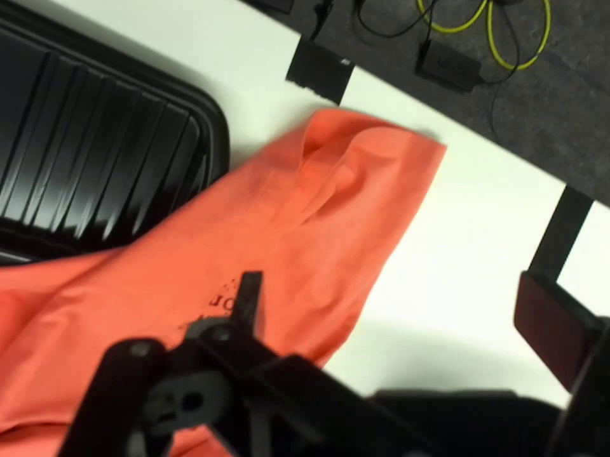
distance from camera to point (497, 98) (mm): 1300
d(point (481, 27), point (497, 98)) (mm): 198
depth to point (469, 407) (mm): 93
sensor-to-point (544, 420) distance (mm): 89
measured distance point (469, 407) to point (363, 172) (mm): 287
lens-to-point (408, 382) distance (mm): 478
